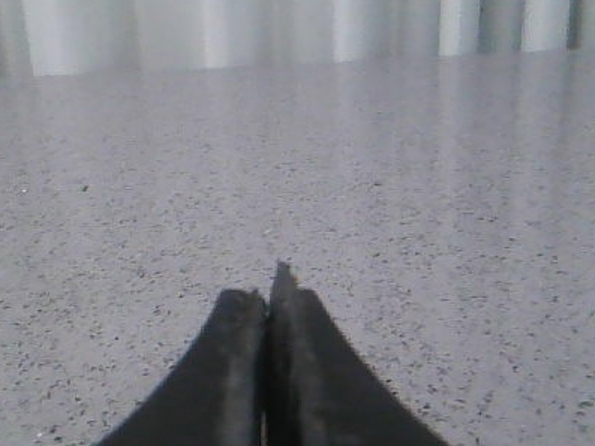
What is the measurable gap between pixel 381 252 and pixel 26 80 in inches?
19.60

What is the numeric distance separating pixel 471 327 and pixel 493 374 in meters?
0.030

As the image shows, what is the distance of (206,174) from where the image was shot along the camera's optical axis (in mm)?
457

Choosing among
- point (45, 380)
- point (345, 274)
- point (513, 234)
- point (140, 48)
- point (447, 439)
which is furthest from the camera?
point (140, 48)

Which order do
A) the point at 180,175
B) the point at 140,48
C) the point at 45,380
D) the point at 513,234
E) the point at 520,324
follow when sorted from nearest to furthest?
the point at 45,380 → the point at 520,324 → the point at 513,234 → the point at 180,175 → the point at 140,48

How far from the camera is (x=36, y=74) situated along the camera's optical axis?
0.721 meters

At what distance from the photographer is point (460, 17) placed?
2.410ft

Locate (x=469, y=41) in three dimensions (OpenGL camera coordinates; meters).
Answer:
(0.177, 0.187, -0.751)

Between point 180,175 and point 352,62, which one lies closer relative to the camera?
point 180,175

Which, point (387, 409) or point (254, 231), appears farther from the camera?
point (254, 231)

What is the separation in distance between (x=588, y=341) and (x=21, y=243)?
0.878 ft

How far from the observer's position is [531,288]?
32.1 centimetres

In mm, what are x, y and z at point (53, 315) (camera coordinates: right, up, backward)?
(-103, -39, -310)

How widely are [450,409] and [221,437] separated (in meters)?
0.190

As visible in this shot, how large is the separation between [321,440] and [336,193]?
346mm

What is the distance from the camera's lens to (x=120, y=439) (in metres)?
0.075

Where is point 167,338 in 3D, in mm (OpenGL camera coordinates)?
(-52, -46, -292)

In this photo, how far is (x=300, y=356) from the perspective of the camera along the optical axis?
9.6 centimetres

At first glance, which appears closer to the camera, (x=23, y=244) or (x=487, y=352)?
(x=487, y=352)

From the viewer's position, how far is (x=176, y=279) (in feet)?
1.101

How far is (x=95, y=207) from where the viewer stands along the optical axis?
41.3cm

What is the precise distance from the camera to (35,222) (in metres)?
0.399
